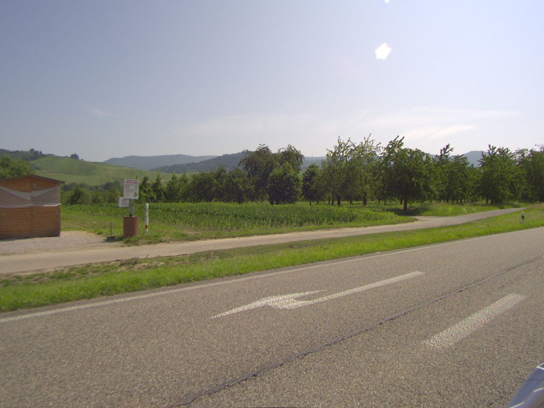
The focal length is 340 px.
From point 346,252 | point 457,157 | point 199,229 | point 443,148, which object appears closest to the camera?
point 346,252

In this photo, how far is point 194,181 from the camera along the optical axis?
59.8 metres

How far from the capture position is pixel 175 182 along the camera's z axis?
75275 millimetres

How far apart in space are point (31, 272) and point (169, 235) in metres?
6.62

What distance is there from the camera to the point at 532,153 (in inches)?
2533

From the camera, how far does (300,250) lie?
10511mm

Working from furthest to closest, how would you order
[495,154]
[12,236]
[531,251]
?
[495,154], [12,236], [531,251]

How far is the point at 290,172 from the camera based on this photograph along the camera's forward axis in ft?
159

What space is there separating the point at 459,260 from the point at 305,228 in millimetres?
11223

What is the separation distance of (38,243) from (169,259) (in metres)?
6.69

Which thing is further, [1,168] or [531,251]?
[1,168]

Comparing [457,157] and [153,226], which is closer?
[153,226]

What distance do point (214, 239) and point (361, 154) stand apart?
31245 mm

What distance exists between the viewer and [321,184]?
43934 mm

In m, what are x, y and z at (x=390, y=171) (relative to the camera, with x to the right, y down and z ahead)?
(13.36, -3.54, 37.68)

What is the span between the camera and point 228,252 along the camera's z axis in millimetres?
10834

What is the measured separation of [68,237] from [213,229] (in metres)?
6.27

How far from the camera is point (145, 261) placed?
9515 mm

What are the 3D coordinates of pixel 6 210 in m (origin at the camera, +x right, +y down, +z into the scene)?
(-10.45, 0.23, 13.43)

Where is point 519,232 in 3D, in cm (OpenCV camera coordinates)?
(1164, 130, 1571)

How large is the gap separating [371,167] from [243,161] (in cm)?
2691

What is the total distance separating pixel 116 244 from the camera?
1311 centimetres

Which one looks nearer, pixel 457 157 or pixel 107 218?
pixel 107 218
